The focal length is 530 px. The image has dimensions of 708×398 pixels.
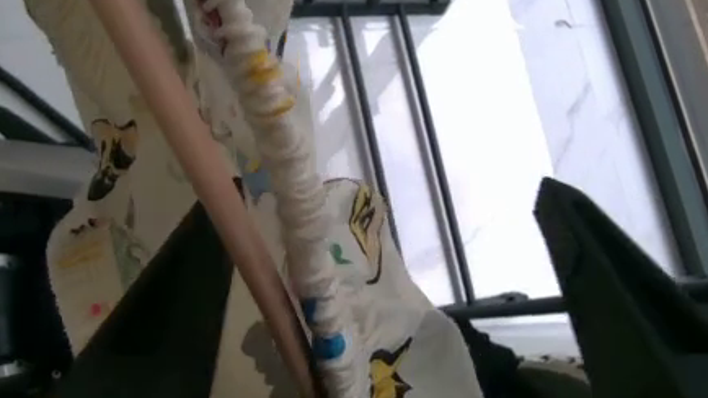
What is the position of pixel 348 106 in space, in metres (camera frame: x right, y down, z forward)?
(-0.012, -0.191, 1.109)

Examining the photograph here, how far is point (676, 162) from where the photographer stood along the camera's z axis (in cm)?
121.0

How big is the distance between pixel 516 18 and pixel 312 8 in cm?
48.9

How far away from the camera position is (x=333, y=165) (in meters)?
1.07

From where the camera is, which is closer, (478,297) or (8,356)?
(8,356)

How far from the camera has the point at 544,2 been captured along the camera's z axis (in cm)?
128.9

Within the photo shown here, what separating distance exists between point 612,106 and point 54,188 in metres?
1.17

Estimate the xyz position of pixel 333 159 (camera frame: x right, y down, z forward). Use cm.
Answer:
(-4.1, -8.0, 107.6)

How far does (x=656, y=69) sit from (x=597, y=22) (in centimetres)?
18.0

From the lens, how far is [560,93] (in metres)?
1.24

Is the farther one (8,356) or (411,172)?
(411,172)

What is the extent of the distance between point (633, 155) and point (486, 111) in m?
0.37

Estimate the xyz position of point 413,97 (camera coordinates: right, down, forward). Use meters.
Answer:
(0.127, -0.218, 1.146)

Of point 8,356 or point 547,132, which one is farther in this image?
point 547,132

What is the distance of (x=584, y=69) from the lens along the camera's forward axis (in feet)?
4.16

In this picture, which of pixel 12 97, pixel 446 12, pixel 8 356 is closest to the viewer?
pixel 8 356

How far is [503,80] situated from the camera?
3.971ft

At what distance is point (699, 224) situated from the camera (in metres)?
1.18

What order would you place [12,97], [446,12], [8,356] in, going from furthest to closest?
[446,12] → [12,97] → [8,356]

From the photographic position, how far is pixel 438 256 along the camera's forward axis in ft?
3.52

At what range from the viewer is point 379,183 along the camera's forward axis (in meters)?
1.08

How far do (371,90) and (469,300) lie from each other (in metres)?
0.48

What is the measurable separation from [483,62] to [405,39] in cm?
18.9
